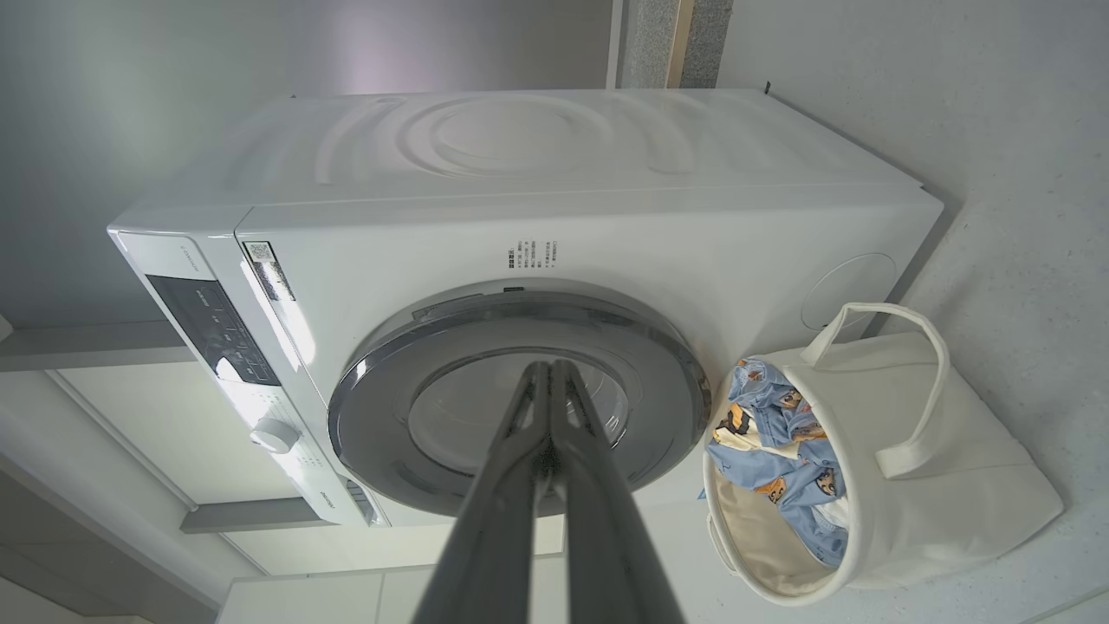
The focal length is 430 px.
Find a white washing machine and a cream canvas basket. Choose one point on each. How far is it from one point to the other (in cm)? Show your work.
White washing machine: at (405, 243), depth ≈ 39.9 cm
Cream canvas basket: at (953, 497), depth ≈ 34.8 cm
Offset in the image plane ≈ 53.0 cm
Depth offset = 39.9 - 34.8 = 5.1 cm
Straight-line distance = √(offset in the image plane² + depth offset²) = √(53.0² + 5.1²) = 53.2 cm
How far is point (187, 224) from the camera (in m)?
0.40
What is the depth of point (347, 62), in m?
1.09
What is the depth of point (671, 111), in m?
0.65
